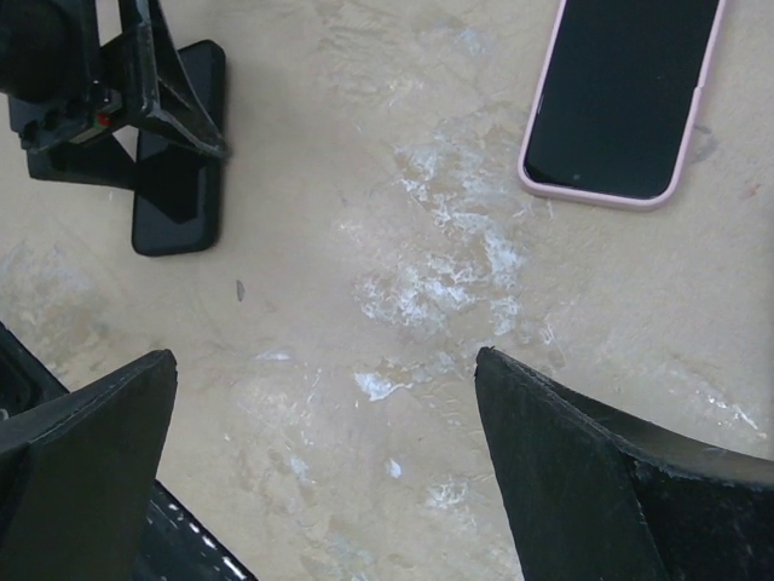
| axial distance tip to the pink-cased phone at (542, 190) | 14.7 centimetres. |
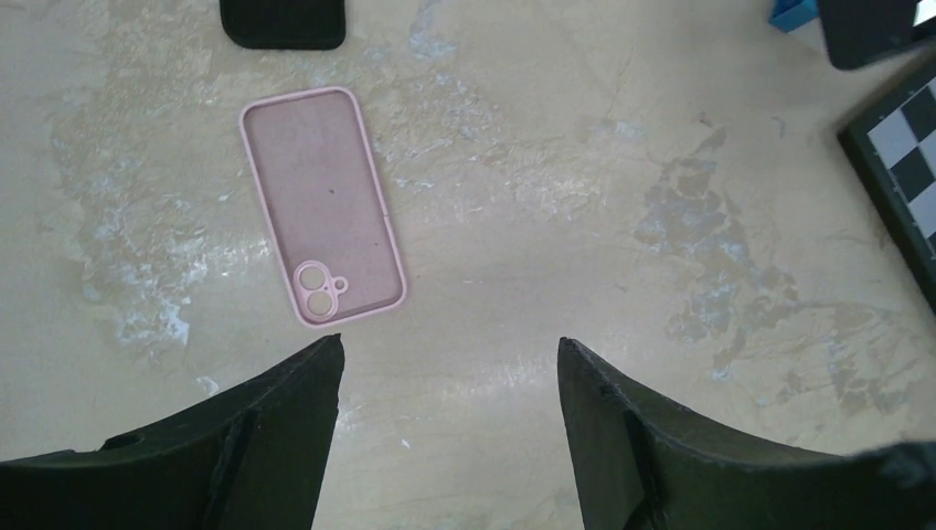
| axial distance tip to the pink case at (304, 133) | 19.7 centimetres. |
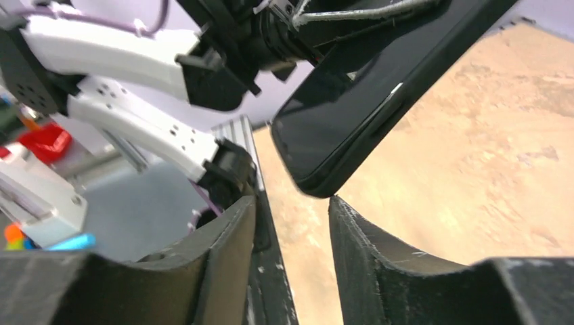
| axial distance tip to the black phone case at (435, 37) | 3.3 centimetres. |
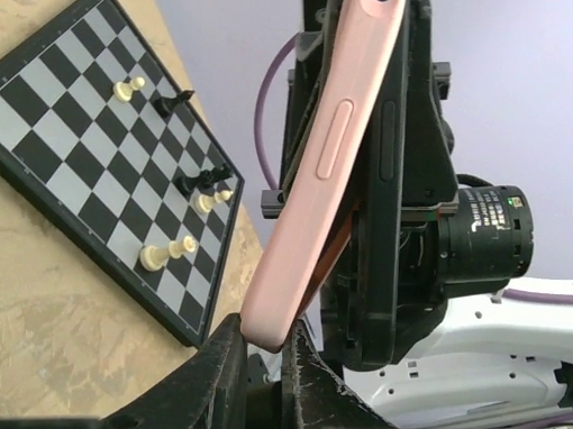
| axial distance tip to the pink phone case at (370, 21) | 2.5 centimetres. |
